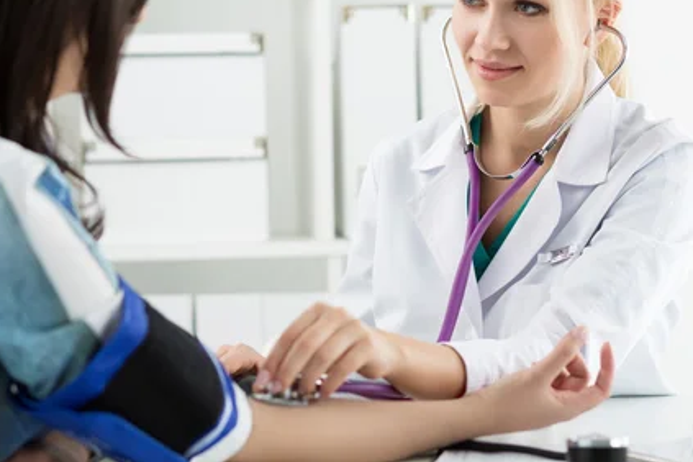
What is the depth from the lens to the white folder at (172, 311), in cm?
245.7
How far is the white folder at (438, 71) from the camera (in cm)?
252.0
